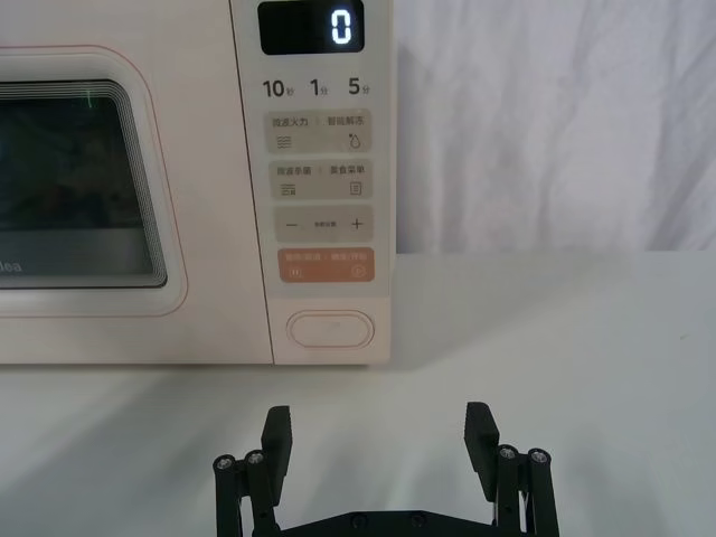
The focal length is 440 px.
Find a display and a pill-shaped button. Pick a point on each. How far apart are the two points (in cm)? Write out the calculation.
Display: at (311, 26), depth: about 22.0 cm
Pill-shaped button: at (330, 331), depth: about 29.4 cm
Difference across the image: about 16.3 cm
Depth difference = 29.4 - 22.0 = 7.4 cm
Total distance = sqrt(difference across the image^2 + depth difference^2) = sqrt(16.3^2 + 7.4^2) = 17.9 cm
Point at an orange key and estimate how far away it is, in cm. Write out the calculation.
Position in the image: (324, 264)
Opposite edges: (279, 265), (374, 265)
Apparent span = 374 - 279 = 95 px
Physical span: about 5.9 cm
Distance = focal length * physical span / apparent span = 440 * 5.9 / 95 = 27.3 cm
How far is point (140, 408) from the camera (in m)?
0.286
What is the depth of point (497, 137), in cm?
54.5
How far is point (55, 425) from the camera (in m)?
0.274
